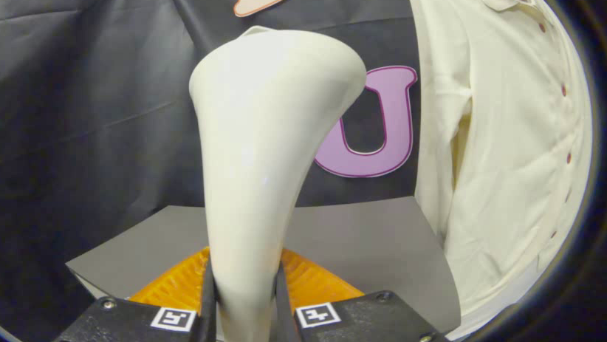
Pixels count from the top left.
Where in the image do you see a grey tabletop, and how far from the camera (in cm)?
(367, 244), 30.0 cm
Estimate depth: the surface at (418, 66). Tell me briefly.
About 48.2 cm.
